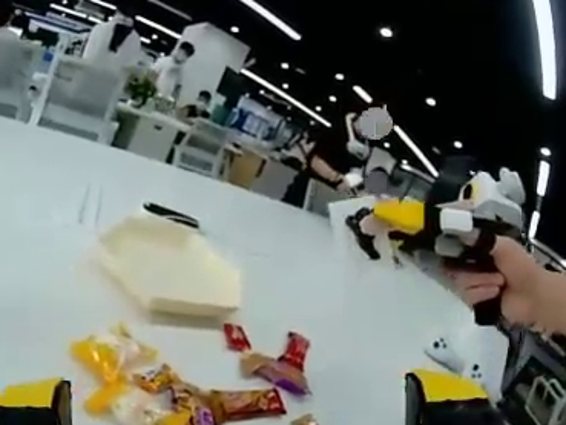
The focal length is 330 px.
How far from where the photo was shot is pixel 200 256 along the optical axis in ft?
1.620

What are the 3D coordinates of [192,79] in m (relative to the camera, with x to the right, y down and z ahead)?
(-1.411, -2.201, 4.861)

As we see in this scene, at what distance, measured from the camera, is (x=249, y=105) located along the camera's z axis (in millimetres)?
5499

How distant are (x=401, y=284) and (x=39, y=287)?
1148 millimetres

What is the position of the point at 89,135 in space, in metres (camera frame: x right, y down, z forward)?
(-1.059, -0.446, 1.550)

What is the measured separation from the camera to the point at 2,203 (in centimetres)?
33.1

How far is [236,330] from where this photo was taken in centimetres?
36.8

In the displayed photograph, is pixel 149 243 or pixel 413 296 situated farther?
pixel 413 296

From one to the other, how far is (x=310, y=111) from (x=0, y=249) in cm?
566.6

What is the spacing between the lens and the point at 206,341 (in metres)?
0.334

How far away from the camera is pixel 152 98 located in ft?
9.594

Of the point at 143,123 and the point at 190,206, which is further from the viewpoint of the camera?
the point at 143,123

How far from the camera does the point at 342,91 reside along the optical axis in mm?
5297

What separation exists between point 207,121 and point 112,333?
9.596ft

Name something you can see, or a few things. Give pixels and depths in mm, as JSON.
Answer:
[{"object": "cream hexagonal container", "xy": [169, 269], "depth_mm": 426}, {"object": "snack packets", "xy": [181, 392], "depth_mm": 230}]

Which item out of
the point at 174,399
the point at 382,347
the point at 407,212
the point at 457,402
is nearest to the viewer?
the point at 457,402

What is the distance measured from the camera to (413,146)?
5.522 meters

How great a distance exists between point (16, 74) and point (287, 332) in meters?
1.959
